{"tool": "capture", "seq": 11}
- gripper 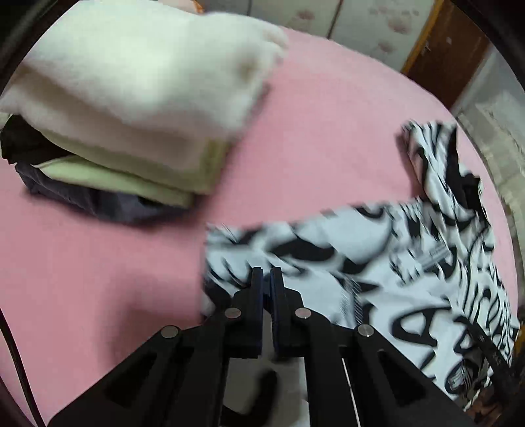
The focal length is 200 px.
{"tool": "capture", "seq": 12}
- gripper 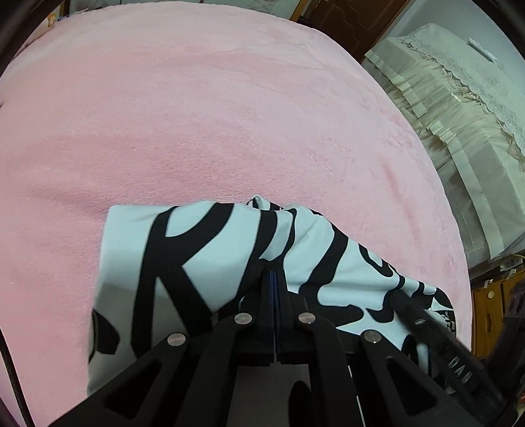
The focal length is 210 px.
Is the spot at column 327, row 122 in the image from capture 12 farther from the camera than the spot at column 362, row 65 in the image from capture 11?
No.
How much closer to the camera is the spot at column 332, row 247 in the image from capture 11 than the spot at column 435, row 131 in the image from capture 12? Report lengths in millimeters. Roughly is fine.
568 millimetres.
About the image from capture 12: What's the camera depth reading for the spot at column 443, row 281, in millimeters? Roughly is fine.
Around 194 millimetres.
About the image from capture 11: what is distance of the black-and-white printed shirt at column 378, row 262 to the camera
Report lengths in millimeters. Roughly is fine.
Around 132 millimetres.
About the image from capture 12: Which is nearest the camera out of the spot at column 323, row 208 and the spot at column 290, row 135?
The spot at column 323, row 208.
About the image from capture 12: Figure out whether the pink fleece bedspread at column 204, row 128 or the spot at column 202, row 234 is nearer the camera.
The spot at column 202, row 234.
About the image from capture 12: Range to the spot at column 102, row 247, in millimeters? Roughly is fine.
Around 98 millimetres.
